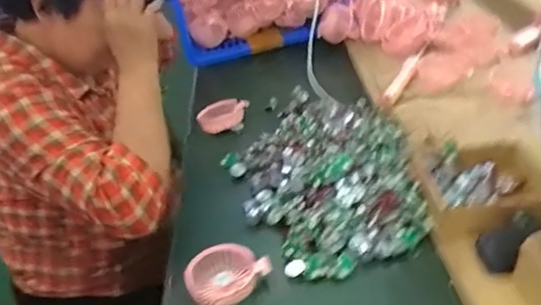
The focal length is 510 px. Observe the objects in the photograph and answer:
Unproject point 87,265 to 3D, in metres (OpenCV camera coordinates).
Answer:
(-0.327, 0.201, 0.912)

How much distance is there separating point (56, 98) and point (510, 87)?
0.793 m

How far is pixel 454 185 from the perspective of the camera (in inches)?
28.51

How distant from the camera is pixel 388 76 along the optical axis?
1.108 metres

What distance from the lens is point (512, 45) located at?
1.095 metres

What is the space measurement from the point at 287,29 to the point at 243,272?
0.807 meters

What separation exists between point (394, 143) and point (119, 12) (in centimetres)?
47.2

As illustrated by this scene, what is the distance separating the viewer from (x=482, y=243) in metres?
0.663

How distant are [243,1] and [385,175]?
686 mm

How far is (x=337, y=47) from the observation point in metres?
1.218

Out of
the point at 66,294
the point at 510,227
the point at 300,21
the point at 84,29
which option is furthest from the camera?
the point at 300,21

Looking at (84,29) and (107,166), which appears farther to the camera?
(84,29)

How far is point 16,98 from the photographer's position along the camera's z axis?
74.1cm

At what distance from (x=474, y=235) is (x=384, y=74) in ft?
1.730

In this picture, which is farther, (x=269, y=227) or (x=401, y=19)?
(x=401, y=19)

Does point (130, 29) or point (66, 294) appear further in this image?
point (66, 294)

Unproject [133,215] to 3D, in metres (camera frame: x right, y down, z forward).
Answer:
(-0.190, 0.088, 0.710)

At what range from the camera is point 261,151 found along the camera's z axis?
88.8 cm

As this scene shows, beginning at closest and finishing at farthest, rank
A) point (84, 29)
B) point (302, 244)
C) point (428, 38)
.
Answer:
point (302, 244) < point (84, 29) < point (428, 38)

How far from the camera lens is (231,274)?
0.673m

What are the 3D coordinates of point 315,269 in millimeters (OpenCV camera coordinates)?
(59, 154, 674)

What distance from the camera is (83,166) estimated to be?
729 millimetres
